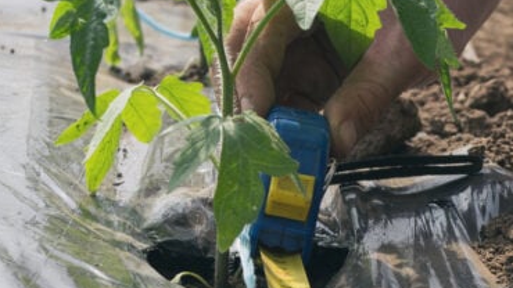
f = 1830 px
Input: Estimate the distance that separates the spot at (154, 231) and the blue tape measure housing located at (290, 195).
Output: About 6.8 cm.
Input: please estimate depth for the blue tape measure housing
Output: About 80.9 cm.
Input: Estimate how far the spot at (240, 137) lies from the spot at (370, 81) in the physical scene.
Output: About 13.1 cm.
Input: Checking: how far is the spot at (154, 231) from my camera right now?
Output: About 83.2 cm.
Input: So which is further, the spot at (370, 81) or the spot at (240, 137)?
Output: The spot at (370, 81).
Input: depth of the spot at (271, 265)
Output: About 81.3 cm.
